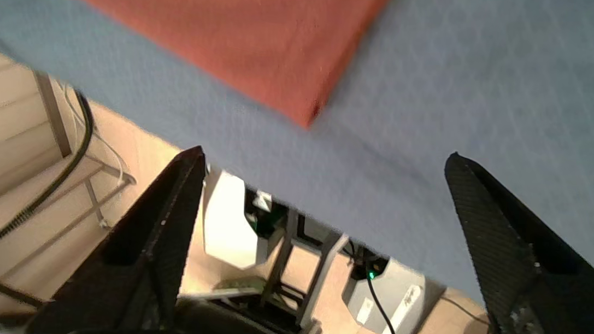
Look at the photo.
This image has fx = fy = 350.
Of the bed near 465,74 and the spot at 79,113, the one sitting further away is the spot at 79,113.
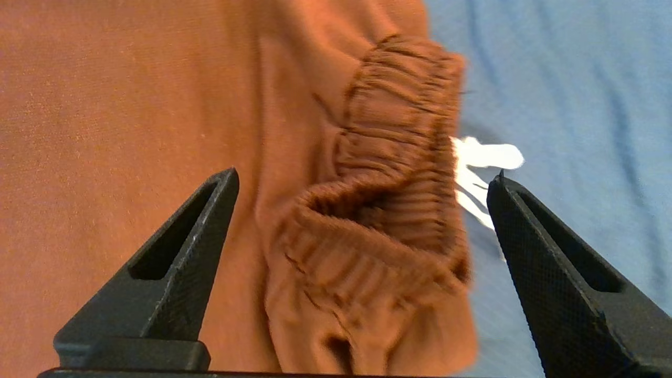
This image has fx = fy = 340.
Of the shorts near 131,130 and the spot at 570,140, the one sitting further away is the spot at 570,140.
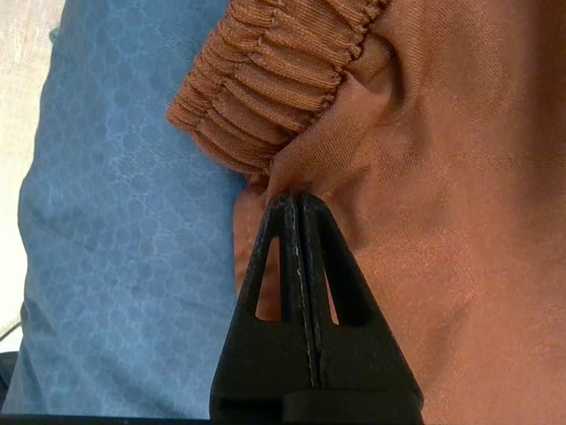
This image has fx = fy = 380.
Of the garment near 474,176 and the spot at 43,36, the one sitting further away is the spot at 43,36.
